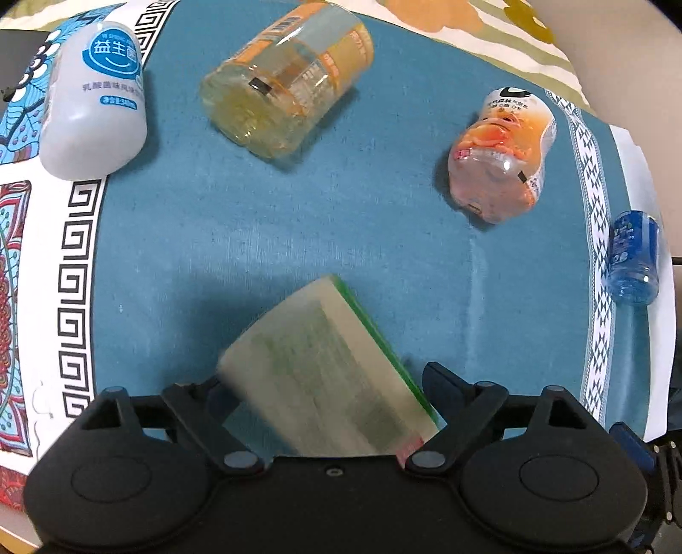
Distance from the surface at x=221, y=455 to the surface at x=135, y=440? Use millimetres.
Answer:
23mm
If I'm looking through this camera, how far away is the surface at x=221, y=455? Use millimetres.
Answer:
62mm
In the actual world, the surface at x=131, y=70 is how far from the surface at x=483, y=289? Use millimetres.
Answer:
248mm
